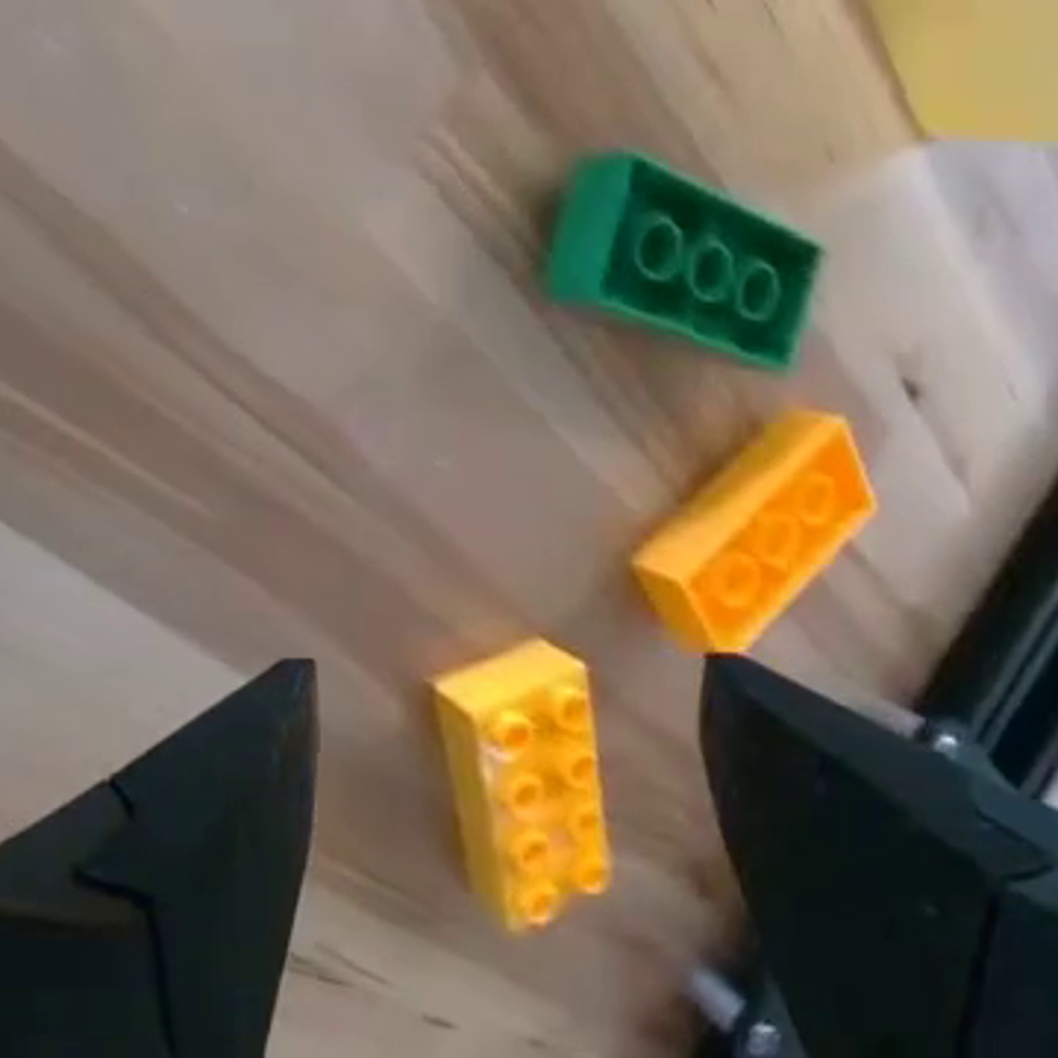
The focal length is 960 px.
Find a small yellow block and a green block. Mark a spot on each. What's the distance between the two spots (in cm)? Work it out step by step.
Small yellow block: pixel (512, 700), depth ≈ 21.8 cm
Green block: pixel (668, 260), depth ≈ 20.8 cm
Offset across the image ≈ 10.3 cm
Depth offset = 21.8 - 20.8 = 1.0 cm
Total distance = sqrt(offset across the image^2 + depth offset^2) = sqrt(10.3^2 + 1.0^2) = 10.3 cm
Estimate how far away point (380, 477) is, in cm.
21.1
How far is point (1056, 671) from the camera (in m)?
0.336
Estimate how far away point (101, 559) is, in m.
0.185
